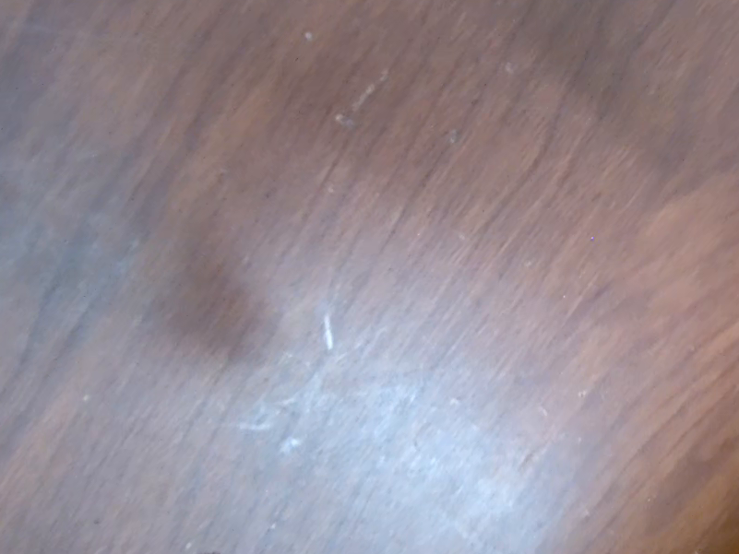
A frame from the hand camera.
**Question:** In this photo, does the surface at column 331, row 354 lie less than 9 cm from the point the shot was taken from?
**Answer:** No

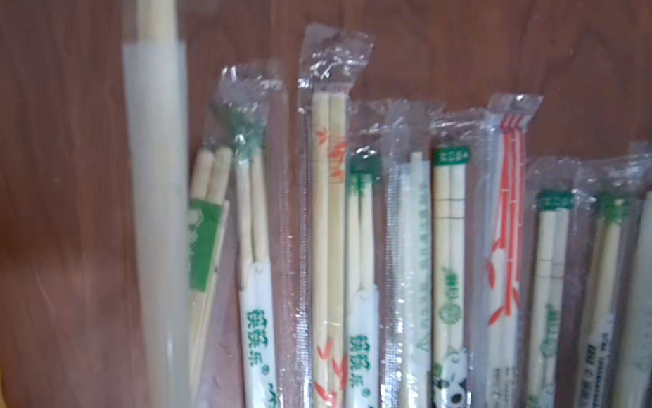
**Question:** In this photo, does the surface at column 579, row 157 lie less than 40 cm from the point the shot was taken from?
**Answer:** Yes

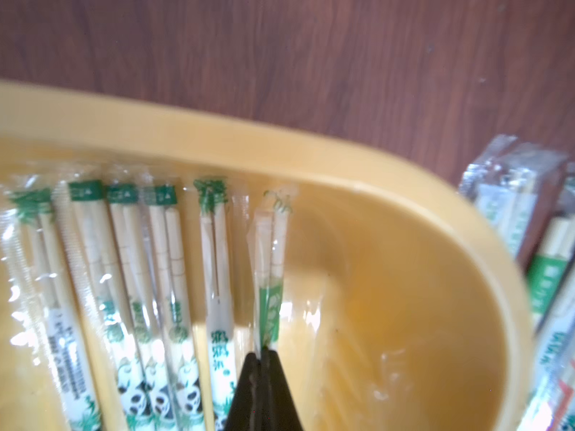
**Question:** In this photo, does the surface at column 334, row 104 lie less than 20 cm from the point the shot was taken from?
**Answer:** Yes

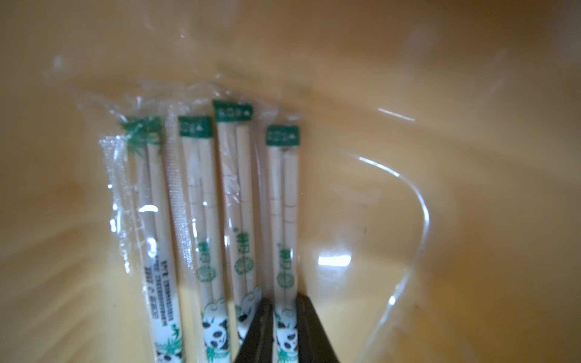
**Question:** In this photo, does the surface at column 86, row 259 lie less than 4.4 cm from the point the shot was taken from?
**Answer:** No

